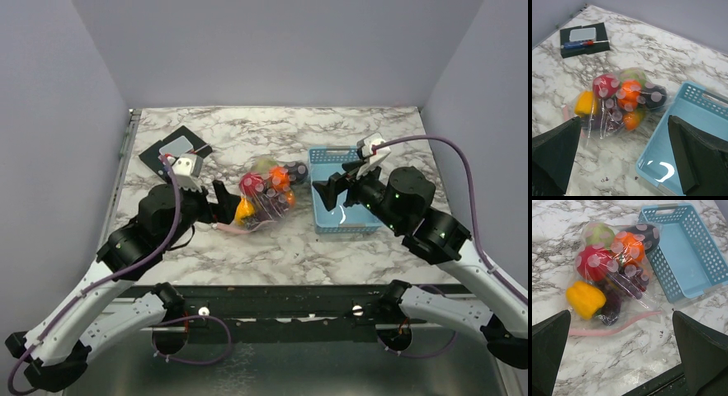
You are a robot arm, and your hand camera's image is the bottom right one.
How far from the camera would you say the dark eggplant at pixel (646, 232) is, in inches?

15.5 inches.

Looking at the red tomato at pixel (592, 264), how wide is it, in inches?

2.7 inches.

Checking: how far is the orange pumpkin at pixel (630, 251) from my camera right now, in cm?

36.3 centimetres.

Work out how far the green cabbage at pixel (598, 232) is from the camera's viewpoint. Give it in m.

0.398 metres.

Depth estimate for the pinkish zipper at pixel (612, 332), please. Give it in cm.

37.0 centimetres.

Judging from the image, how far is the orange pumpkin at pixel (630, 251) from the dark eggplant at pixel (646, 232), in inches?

2.7 inches.

